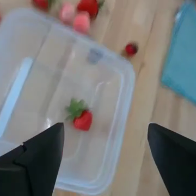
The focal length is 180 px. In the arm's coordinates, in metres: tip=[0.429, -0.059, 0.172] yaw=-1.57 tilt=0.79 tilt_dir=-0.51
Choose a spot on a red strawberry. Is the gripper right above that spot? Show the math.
Red strawberry: at (81, 118)
Going straight down, the gripper lands at: (49, 145)
Offset right in the image ≈ 0.033 m
Offset up in the image ≈ 0.034 m
Image right, in the arm's axes = (cos(yaw), sin(yaw)) = (cos(-1.57), sin(-1.57)) = (0.001, -1.000)
Image up, in the arm's axes = (-sin(yaw), cos(yaw)) = (1.000, 0.001)
Move = offset right × image right + offset up × image up = 0.033 × (0.001, -1.000) + 0.034 × (1.000, 0.001) = (0.034, -0.033) m
Goal = tip + move = (0.429, -0.059) + (0.034, -0.033) = (0.463, -0.092) m
Distance to move = √(0.034² + (-0.033)²) = 0.047 m
Lined up (within 0.02 m)? 0.047 ≥ 0.02, so no
